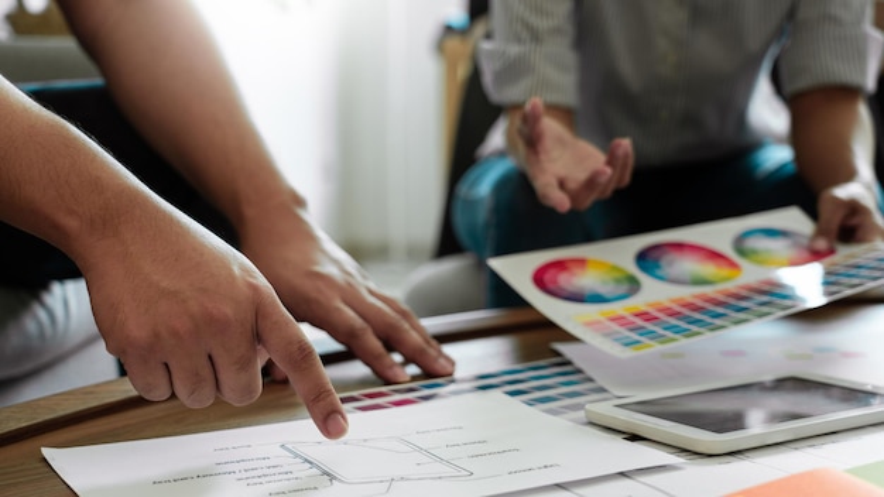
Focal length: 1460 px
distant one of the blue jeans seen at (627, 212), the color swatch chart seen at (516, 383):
blue jeans
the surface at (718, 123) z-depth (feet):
5.6
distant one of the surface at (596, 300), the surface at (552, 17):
surface at (552, 17)
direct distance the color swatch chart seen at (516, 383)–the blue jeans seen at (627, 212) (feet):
2.2
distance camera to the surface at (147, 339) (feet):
2.7
